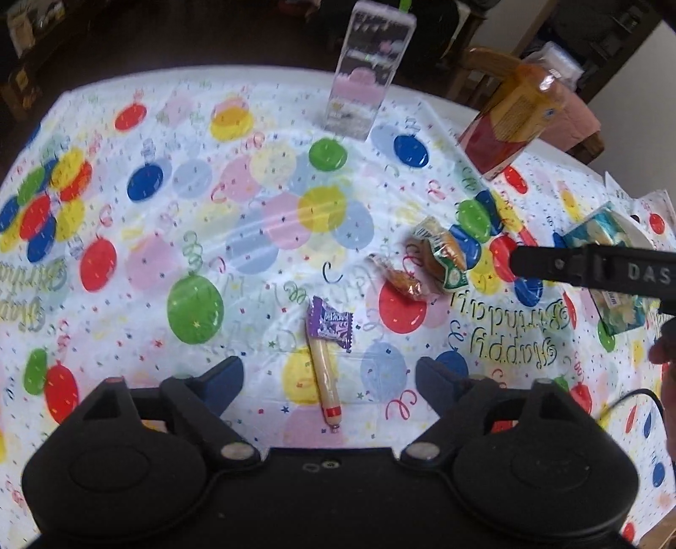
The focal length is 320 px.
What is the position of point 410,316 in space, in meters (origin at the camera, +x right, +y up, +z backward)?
(0.066, -0.025, -0.257)

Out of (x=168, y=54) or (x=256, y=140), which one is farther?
(x=168, y=54)

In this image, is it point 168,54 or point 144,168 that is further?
point 168,54

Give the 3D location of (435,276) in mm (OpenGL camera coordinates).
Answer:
(87, 9, -256)

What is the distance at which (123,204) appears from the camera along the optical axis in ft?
0.773

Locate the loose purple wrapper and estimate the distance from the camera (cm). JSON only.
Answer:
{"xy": [330, 322], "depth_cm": 23.3}

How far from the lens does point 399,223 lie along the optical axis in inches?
11.16

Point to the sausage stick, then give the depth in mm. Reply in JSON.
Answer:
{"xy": [326, 382], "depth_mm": 221}

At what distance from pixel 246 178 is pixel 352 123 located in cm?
12.2

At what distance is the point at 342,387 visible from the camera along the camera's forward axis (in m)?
0.227

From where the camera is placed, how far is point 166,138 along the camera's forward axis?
266 millimetres

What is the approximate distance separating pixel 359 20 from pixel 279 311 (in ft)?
0.788

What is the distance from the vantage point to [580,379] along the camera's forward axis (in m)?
0.253

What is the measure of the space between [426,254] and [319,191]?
0.111 m

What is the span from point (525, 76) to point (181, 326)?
1.242 feet

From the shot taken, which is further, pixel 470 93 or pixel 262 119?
pixel 470 93

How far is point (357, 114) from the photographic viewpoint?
0.277 metres

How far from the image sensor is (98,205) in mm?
230

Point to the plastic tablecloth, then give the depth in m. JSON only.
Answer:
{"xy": [254, 210], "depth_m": 0.258}

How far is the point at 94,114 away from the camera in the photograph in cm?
25.9
